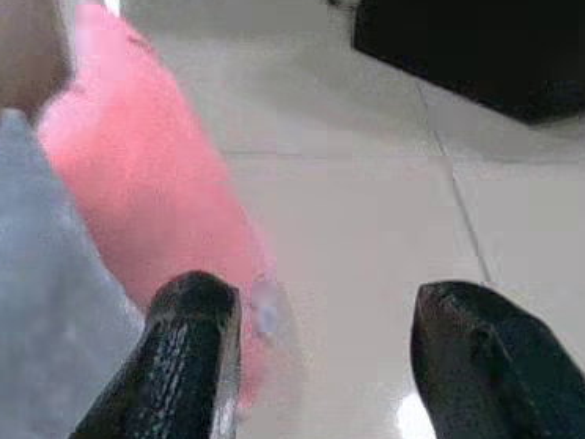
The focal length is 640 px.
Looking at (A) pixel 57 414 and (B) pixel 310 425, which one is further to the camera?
(B) pixel 310 425

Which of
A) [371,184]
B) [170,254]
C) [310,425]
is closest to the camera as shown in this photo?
[170,254]

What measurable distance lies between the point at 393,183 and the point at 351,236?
123 millimetres

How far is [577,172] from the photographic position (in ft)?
3.16

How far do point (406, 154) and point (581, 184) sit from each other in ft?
0.84

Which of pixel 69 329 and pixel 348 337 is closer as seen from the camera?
pixel 69 329

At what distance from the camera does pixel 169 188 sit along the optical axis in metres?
0.52

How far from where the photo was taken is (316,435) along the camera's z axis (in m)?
0.66

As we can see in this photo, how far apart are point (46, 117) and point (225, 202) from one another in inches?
7.65

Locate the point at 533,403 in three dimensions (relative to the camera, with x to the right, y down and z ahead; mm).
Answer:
(24, 19, 64)

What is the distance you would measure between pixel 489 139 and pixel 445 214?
0.19m

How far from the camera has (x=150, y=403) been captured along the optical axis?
0.06 metres

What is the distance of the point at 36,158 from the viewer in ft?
1.34

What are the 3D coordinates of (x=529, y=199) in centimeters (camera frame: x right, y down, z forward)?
(33.5, -2.8, 91.5)

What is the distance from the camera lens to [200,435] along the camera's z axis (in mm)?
62

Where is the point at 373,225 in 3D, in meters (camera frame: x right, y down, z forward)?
(0.108, 0.010, 0.860)

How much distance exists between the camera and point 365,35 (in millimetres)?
1129

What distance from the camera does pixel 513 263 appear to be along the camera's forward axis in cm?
83.6

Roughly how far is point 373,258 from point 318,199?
4.72 inches

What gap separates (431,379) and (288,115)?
0.92 metres

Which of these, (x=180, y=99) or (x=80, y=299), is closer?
(x=80, y=299)

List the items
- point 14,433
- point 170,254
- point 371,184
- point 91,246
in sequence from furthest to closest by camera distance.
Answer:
point 371,184 → point 170,254 → point 91,246 → point 14,433

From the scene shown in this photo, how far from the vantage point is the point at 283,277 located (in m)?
0.79
